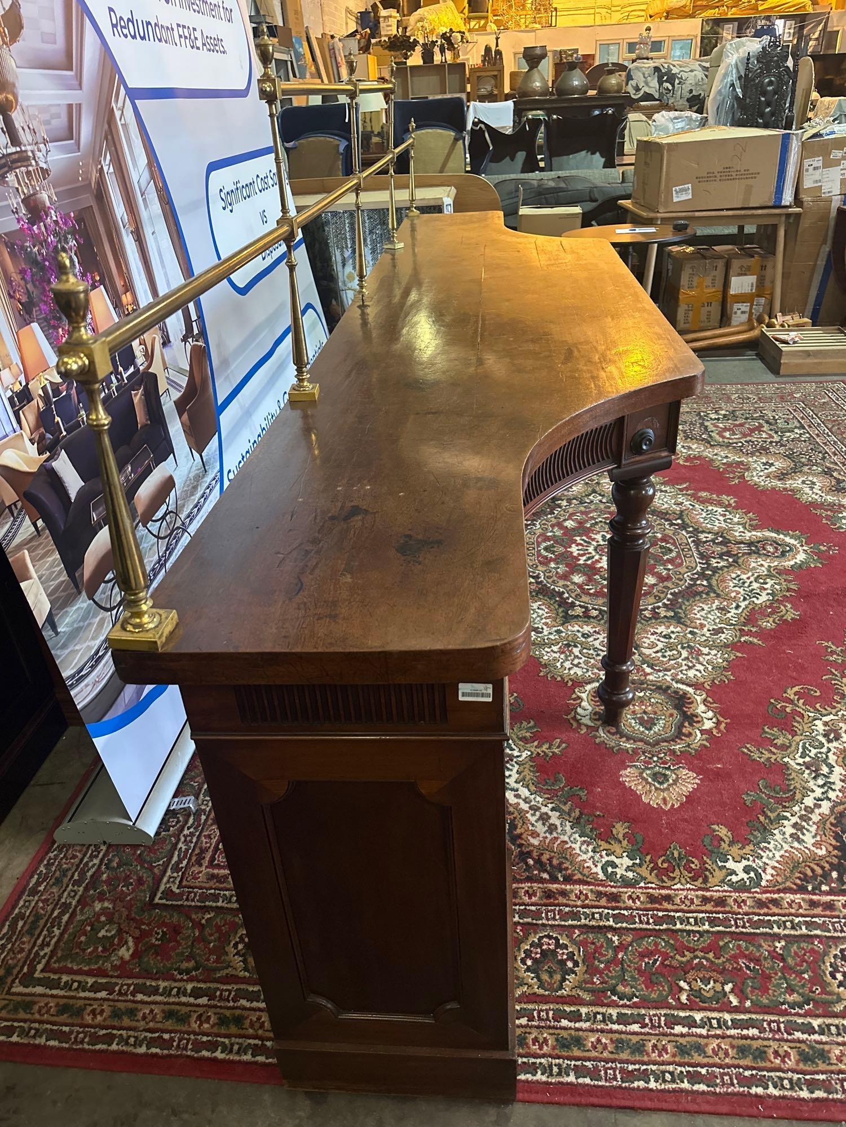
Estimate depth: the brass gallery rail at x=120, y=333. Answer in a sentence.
The camera's distance to the brass gallery rail at x=120, y=333 comes out to 1.77 m.
